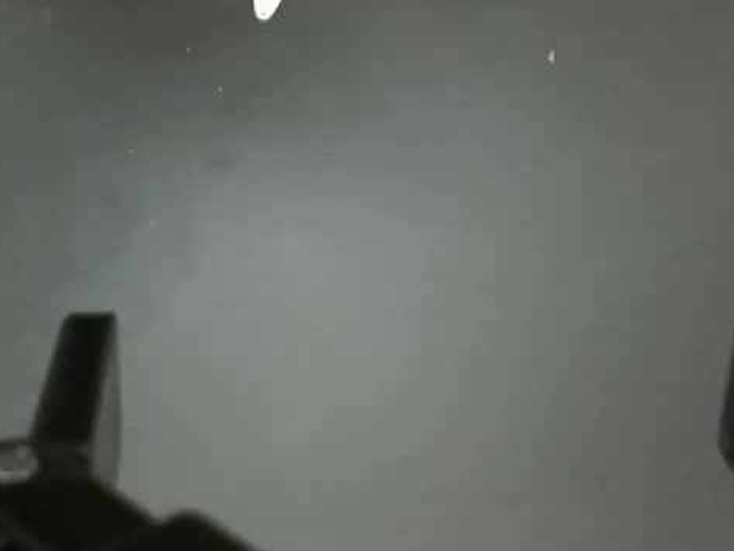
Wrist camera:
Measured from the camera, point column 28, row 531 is 10.2 cm away.
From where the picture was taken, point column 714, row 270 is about 46.6 cm away.
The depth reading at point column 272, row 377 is 43.2 cm.
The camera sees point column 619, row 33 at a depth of 43.9 cm.
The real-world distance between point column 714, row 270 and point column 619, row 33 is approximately 10.2 cm.
